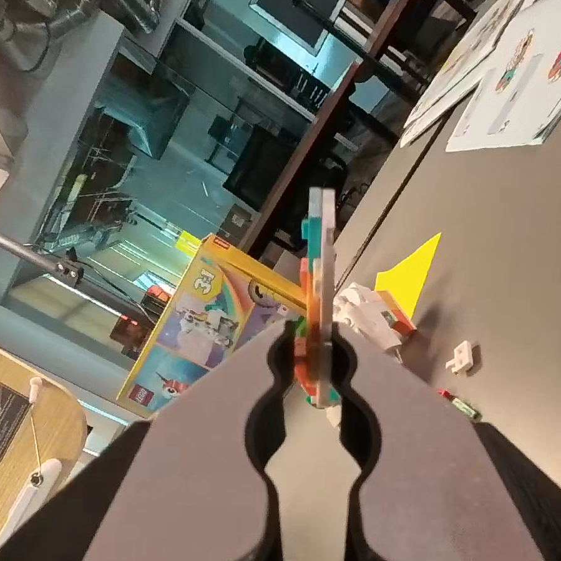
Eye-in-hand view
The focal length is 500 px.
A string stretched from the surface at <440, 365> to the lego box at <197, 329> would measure 27.7cm.
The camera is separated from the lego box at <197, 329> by 47.8cm.
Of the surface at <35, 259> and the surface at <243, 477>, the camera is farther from the surface at <35, 259>.
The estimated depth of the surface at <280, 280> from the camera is 49.1cm.
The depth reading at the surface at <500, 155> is 34.6cm.
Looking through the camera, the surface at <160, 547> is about 6.7cm away.
